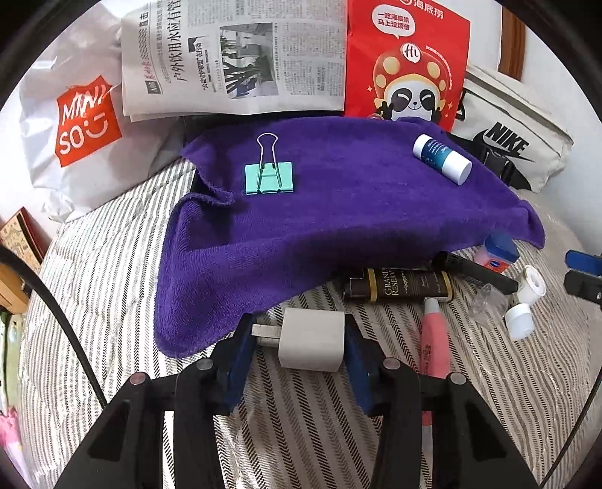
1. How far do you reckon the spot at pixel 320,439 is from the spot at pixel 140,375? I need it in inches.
Around 3.3 inches
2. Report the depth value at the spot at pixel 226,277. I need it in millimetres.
Around 111 millimetres
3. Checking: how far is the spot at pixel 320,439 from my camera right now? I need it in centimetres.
Around 8.6 centimetres
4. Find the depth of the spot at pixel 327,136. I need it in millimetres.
Around 254 millimetres
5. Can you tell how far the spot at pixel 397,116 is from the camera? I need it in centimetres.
Around 26.7 centimetres
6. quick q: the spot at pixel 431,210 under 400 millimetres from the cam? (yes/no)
Yes
